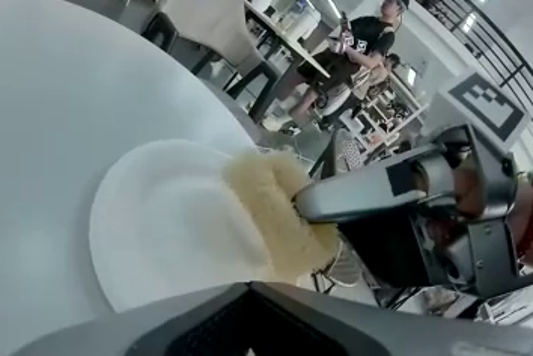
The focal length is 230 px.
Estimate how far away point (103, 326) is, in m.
0.061
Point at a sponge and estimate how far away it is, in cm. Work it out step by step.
Position in the image: (264, 181)
Opposite edges: (253, 152), (314, 268)
Span in the image = √((314 - 253)² + (268 - 152)²) = 131 px
Actual span ≈ 9.4 cm
Distance = focal length × actual span / span in the image = 230 × 9.4 / 131 = 16.5 cm
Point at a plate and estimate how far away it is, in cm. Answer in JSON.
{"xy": [170, 230], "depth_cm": 13.8}
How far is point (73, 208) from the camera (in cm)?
10.9
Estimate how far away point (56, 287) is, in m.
0.083
